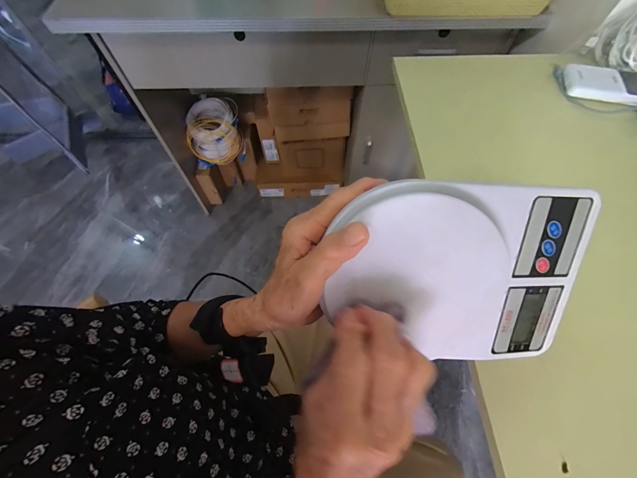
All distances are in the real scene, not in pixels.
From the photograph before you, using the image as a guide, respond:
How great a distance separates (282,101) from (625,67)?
717 mm

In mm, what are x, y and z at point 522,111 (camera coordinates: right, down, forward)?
(320, -200, 445)

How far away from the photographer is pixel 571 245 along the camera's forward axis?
23.6 cm

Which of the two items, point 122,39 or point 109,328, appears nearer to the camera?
point 109,328

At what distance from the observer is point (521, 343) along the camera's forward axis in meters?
0.262

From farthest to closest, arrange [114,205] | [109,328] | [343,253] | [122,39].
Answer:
[114,205] > [122,39] > [109,328] > [343,253]

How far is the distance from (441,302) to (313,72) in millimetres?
702

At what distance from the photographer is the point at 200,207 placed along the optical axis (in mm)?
1208

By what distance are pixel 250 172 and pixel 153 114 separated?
42.1cm

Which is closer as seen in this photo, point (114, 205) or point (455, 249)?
point (455, 249)

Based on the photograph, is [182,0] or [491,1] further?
[182,0]

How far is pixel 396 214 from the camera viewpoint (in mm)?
205

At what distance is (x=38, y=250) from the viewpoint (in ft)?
3.850

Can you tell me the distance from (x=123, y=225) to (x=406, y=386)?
1427 millimetres

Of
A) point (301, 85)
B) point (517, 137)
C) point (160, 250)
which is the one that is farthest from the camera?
point (160, 250)

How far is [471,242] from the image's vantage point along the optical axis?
0.208 meters

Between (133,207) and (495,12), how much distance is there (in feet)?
4.678

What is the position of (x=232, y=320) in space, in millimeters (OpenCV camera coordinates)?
(-79, 75, 260)

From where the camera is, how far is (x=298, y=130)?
943 millimetres

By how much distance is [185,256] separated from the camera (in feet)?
3.768

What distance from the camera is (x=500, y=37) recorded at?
630 mm

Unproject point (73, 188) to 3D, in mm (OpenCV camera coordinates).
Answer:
(-1147, -235, 1324)

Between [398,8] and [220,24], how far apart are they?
1.169 feet
